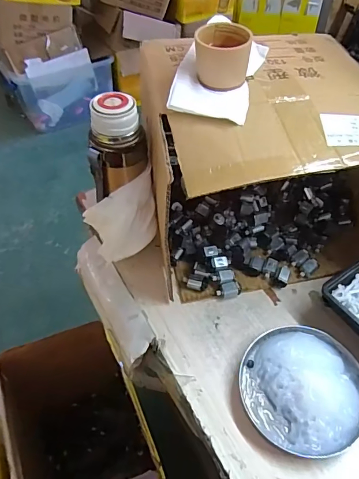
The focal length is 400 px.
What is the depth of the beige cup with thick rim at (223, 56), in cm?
46.3
